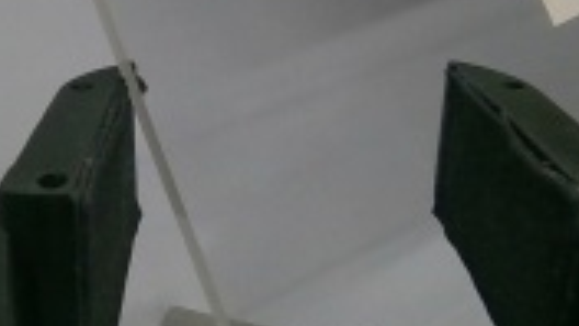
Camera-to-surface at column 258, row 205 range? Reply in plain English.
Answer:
The camera is separated from the surface at column 258, row 205 by 17.1 cm.
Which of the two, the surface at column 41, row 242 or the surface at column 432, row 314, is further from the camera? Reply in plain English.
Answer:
Of the surface at column 41, row 242 and the surface at column 432, row 314, the camera is farther from the surface at column 432, row 314.
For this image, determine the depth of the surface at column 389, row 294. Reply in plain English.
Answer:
The estimated depth of the surface at column 389, row 294 from the camera is 17.5 cm.
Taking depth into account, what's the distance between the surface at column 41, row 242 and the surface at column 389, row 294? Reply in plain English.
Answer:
In the real scene, the surface at column 41, row 242 and the surface at column 389, row 294 are separated by 11.8 cm, point to point.
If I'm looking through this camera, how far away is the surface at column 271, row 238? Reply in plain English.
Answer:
In this image, the depth of the surface at column 271, row 238 is roughly 16.9 cm.
